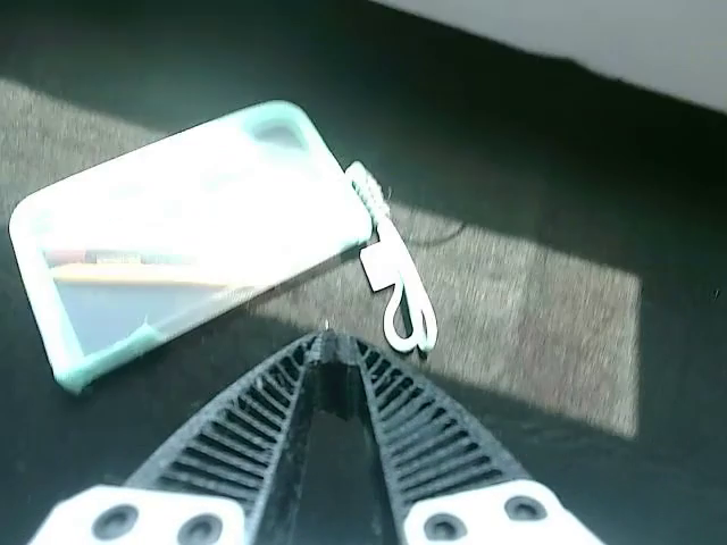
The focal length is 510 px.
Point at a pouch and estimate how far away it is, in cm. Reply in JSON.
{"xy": [192, 232], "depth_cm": 36.7}
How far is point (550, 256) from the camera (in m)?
0.388
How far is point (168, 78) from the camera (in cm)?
40.8
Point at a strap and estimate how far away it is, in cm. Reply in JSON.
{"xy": [398, 298], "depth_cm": 36.6}
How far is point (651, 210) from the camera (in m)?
0.410
